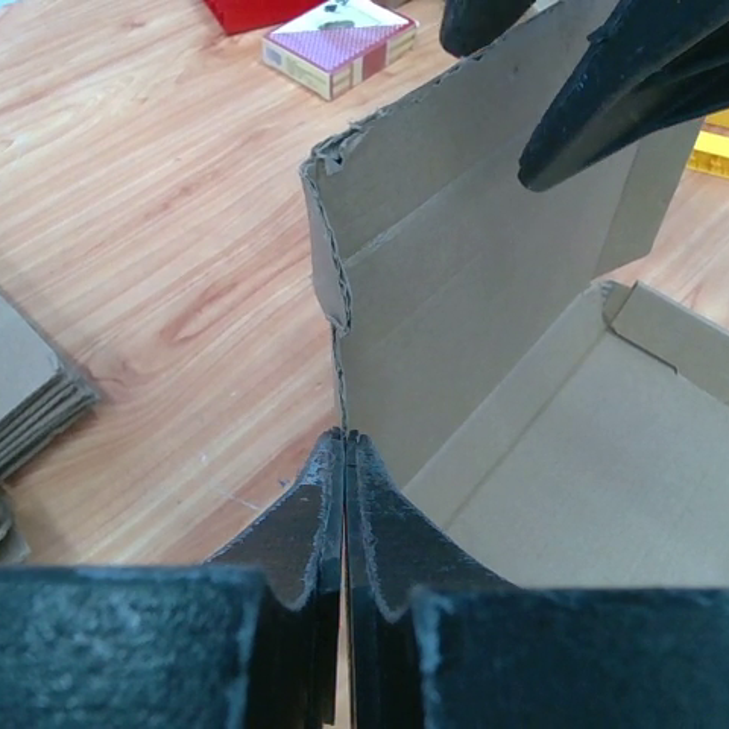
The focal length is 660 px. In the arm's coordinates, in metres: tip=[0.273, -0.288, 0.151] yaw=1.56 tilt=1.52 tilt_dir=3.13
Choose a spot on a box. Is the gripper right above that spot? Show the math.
Box: pixel (621, 454)
Going straight down, the gripper lands at: (347, 617)
Offset right in the image ≈ 0.125 m
Offset up in the image ≈ 0.072 m
Image right, in the arm's axes = (cos(yaw), sin(yaw)) = (cos(1.56), sin(1.56)) = (0.011, 1.000)
Image up, in the arm's axes = (-sin(yaw), cos(yaw)) = (-1.000, 0.011)
Move = offset right × image right + offset up × image up = 0.125 × (0.011, 1.000) + 0.072 × (-1.000, 0.011) = (-0.071, 0.126) m
New position = tip + move = (0.273, -0.288) + (-0.071, 0.126) = (0.202, -0.162) m
Length of the move = √((-0.071)² + 0.126²) = 0.145 m
Lined up (within 0.02 m)? 0.145 ≥ 0.02, so no
